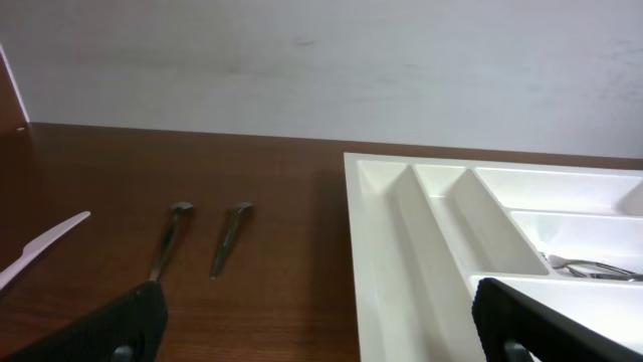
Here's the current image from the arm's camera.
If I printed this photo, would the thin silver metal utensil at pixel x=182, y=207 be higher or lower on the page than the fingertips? higher
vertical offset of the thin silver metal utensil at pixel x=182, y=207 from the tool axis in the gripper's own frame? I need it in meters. down: 0.136
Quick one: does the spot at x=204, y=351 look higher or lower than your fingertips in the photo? lower
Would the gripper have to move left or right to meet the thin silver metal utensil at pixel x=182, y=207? left
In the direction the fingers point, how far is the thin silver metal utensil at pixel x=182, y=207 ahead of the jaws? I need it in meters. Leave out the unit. 0.281
